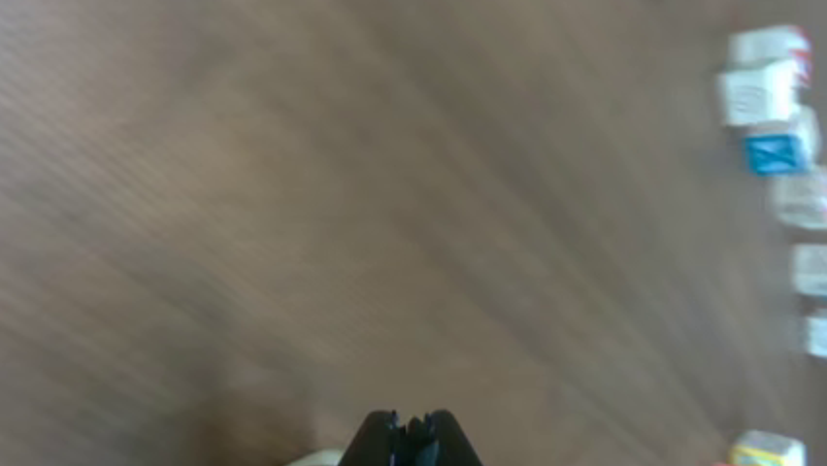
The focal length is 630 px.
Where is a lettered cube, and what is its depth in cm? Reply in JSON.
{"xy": [758, 86], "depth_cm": 33.9}
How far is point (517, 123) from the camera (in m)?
0.218
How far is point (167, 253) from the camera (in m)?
0.131
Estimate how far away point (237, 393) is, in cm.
14.2
